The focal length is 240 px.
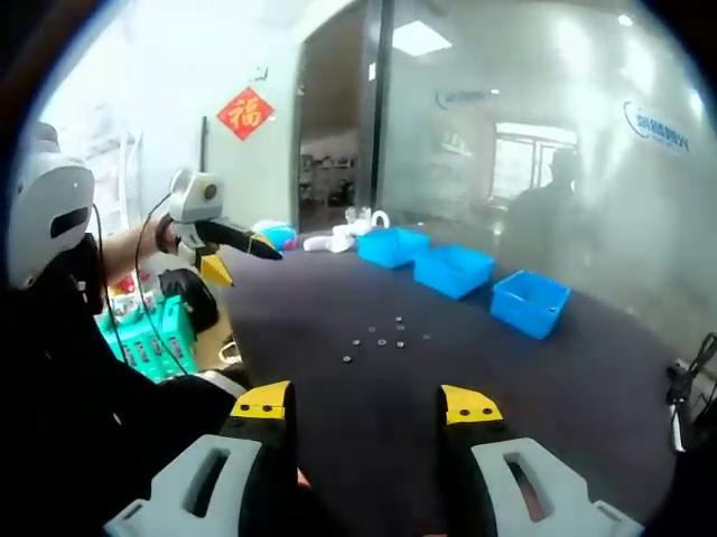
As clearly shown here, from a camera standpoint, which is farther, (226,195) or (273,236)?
(226,195)

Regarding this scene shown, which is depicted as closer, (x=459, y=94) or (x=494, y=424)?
(x=494, y=424)

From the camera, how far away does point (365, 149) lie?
0.970 metres

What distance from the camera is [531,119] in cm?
43.5

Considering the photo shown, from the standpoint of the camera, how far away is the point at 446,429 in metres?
0.068

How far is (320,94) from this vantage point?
1.233 metres

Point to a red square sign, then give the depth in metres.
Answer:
(245, 111), 1.244 metres

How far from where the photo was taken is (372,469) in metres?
0.146

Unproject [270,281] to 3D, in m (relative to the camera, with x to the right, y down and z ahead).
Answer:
(-0.204, 0.011, 0.455)

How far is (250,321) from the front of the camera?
1.072ft

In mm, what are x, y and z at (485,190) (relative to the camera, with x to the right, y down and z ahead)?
(358, -266, 645)

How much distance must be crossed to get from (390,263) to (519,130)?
0.543 metres

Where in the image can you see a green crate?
(151, 336)

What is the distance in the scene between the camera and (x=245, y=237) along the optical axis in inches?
11.63

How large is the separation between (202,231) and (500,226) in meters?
0.742

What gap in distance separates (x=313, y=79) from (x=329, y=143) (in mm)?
626

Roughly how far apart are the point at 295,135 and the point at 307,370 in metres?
1.823

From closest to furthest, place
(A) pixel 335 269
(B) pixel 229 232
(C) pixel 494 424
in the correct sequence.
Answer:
(C) pixel 494 424, (B) pixel 229 232, (A) pixel 335 269

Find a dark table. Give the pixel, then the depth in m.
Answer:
[527,392], 0.206 m

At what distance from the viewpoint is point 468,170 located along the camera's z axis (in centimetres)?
66.8
